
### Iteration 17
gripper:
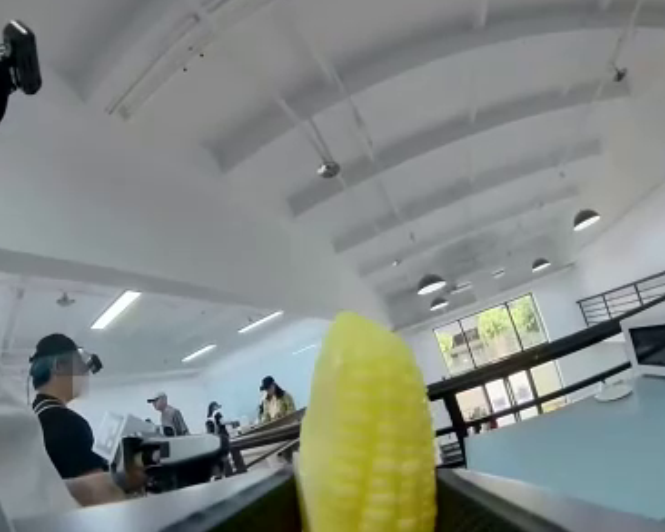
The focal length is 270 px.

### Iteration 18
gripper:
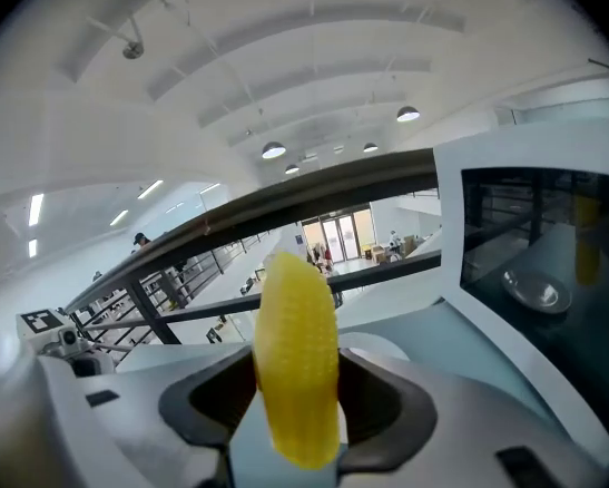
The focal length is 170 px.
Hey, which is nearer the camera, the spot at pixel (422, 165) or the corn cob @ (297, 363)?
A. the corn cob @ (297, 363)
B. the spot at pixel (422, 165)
A
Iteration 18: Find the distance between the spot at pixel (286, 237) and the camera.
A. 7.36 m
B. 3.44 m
A
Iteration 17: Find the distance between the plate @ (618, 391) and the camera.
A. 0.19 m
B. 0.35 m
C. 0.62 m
C
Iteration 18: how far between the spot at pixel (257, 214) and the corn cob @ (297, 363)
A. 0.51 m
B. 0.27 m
B
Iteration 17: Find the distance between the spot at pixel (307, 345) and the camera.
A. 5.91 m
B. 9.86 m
A
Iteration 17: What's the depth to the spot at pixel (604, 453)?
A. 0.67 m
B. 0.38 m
B
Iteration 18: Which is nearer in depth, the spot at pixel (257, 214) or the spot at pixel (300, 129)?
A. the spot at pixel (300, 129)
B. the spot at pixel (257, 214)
B
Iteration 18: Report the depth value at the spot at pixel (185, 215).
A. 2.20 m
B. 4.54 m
B
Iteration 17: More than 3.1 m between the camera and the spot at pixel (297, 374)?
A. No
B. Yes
B
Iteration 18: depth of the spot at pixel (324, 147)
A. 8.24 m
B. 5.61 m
B
